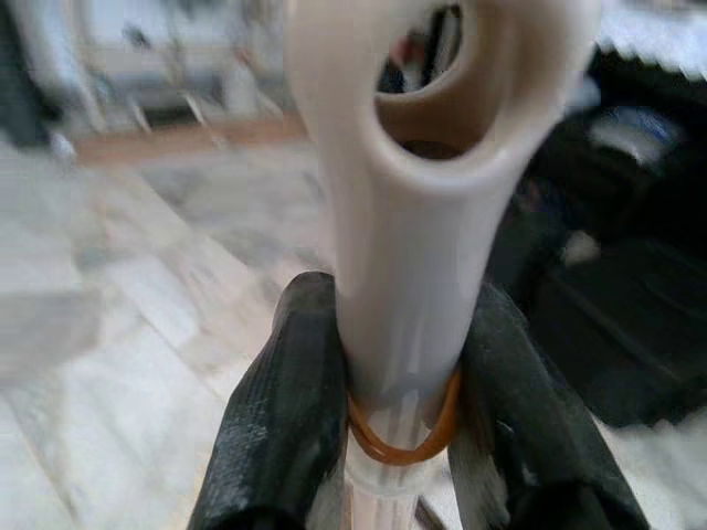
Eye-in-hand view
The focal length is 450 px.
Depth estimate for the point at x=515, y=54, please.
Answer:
68 mm
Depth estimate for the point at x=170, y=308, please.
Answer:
1105 mm
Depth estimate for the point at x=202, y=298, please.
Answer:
1144 mm
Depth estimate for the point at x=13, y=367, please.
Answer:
939 mm
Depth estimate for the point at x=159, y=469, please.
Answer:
839 mm
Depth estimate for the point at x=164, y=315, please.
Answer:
1087 mm
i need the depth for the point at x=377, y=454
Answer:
77 mm
